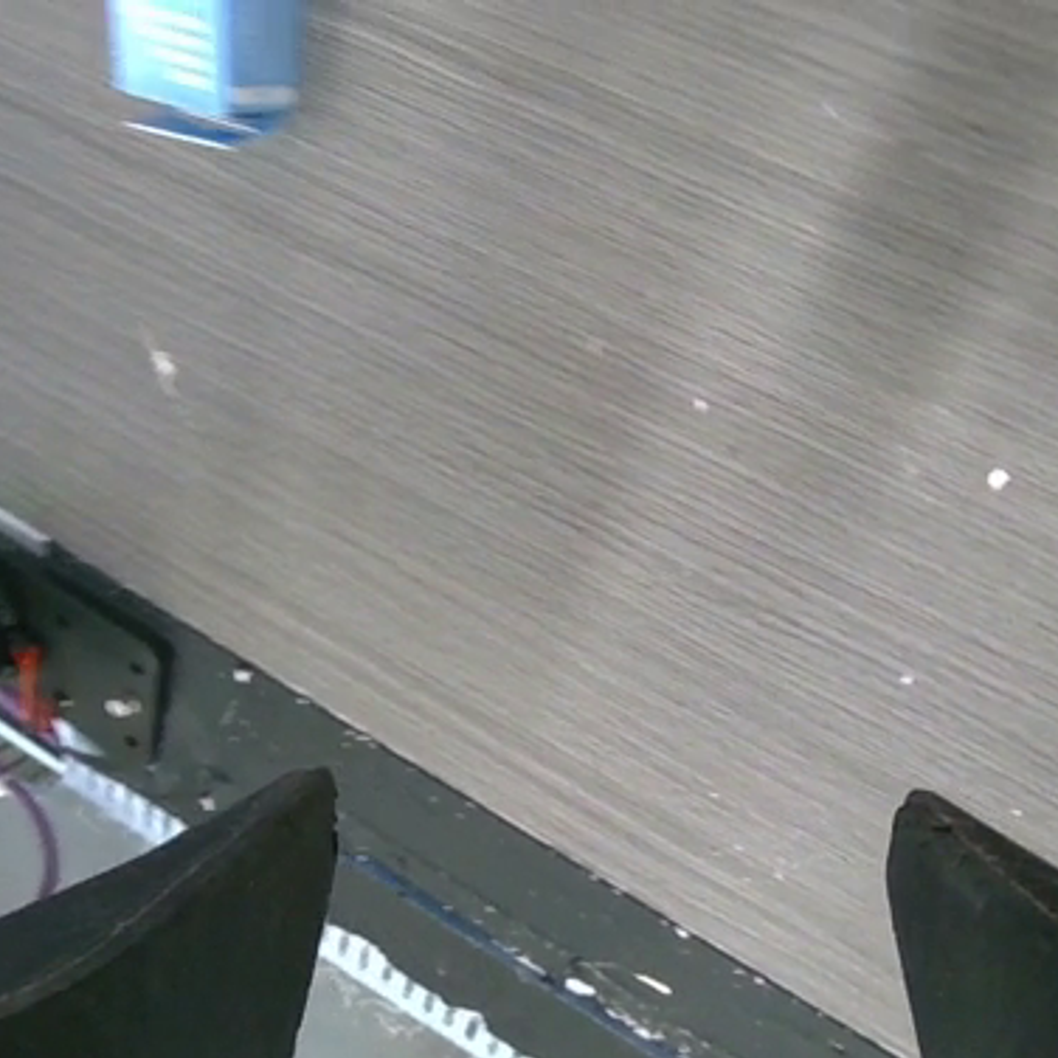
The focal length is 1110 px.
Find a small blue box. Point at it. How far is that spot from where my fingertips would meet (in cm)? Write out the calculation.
Where the fingertips would meet: at (605, 807), depth ≈ 14.9 cm
Small blue box: at (218, 63), depth ≈ 28.1 cm
Forward = object depth - fingertip depth = 28.1 - 14.9 = 13.2 cm
Right of the fingertips ≈ -10.2 cm
Down from the fingertips ≈ -17.5 cm
Distance = √(forward² + right² + down²) = √(13.2² + (-10.2)² + (-17.5)²) = 24.2 cm
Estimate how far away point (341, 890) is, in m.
0.453
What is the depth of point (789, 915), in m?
0.361
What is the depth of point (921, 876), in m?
0.130
